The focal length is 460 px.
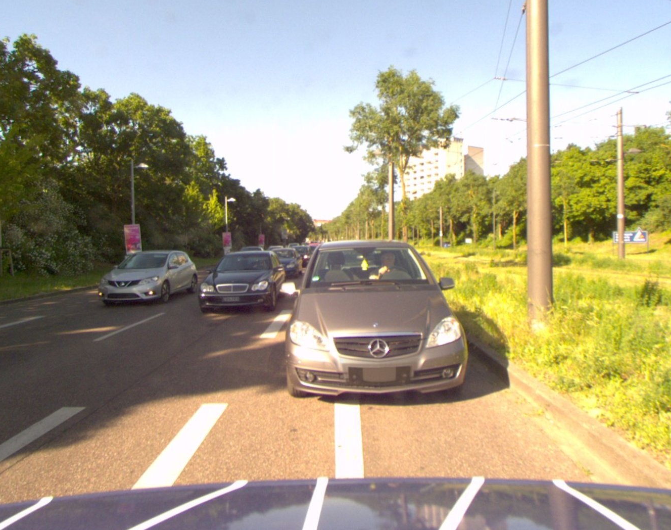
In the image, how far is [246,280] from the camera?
1071cm

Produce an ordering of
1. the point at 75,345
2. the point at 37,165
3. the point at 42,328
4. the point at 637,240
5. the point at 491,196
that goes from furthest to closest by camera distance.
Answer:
the point at 491,196, the point at 637,240, the point at 37,165, the point at 42,328, the point at 75,345

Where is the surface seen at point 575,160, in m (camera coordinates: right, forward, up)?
(26.18, 50.67, 11.50)

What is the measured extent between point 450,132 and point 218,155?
43.7m

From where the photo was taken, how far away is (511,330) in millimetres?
6833

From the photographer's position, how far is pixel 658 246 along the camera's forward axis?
41.3 metres

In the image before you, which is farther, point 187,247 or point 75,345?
point 187,247

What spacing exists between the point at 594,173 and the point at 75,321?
4998 cm

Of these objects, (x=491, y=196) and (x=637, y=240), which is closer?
(x=637, y=240)

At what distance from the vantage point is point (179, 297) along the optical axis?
598 inches

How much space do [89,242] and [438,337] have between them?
1011 inches

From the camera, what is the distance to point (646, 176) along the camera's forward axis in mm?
46526

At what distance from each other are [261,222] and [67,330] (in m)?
54.3

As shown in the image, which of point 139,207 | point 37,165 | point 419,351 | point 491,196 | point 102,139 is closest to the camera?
point 419,351

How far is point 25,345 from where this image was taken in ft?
27.2

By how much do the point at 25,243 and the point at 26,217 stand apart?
12.1ft

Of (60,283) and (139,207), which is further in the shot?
(139,207)

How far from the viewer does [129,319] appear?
1099 centimetres

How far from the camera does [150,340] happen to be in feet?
27.5

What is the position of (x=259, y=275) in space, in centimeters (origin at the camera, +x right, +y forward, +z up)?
(-187, 1121, -24)

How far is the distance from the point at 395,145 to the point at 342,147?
3663 mm

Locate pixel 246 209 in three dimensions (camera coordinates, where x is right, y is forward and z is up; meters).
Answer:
(-11.45, 58.11, 7.15)

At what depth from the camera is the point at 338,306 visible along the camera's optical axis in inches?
188
